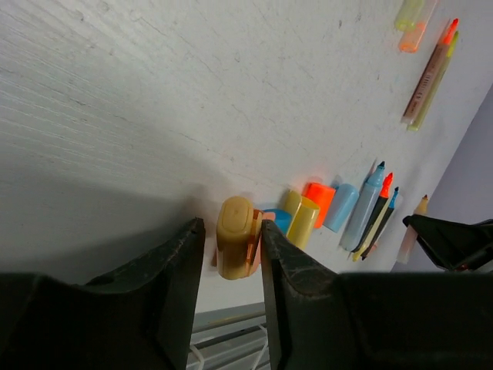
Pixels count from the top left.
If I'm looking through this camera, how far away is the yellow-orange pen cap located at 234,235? From the lens, the yellow-orange pen cap located at 234,235 is about 14.5 cm away.
